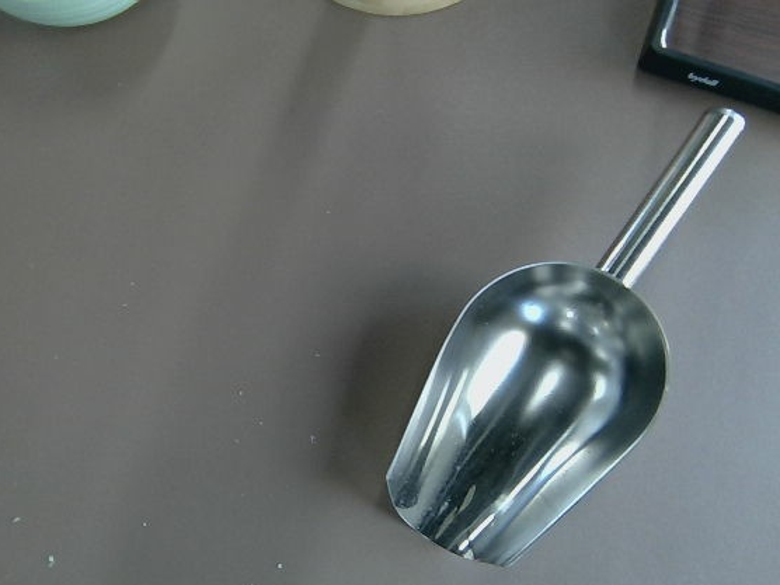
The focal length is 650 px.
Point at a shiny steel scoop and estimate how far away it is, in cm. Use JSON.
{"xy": [533, 407], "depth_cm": 30.4}
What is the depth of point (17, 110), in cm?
36.0
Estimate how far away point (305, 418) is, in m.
0.327
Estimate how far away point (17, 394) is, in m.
0.333
